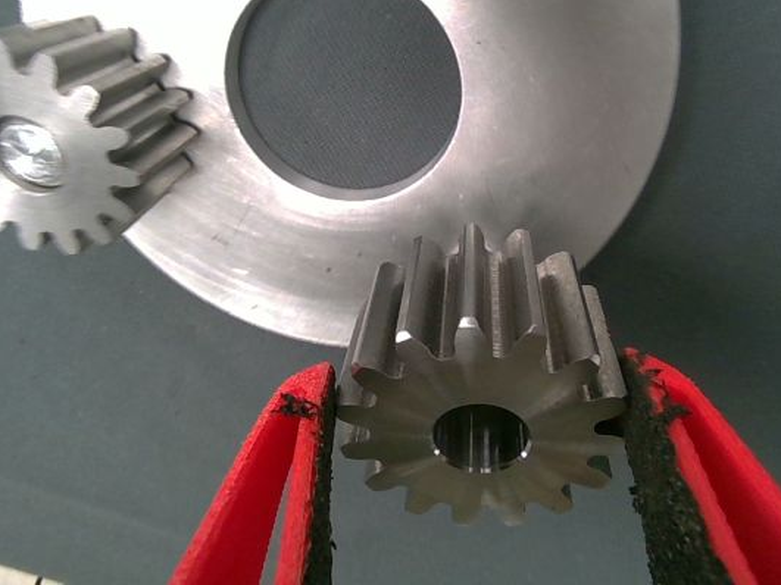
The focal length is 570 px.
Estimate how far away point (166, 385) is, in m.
0.174
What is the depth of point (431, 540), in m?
0.200
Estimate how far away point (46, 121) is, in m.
0.097
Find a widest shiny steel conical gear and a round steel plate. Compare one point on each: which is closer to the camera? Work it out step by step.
Widest shiny steel conical gear: pixel (483, 375), depth ≈ 8.3 cm
Round steel plate: pixel (561, 22), depth ≈ 11.1 cm
Comparison: 8.3 < 11.1
Answer: widest shiny steel conical gear
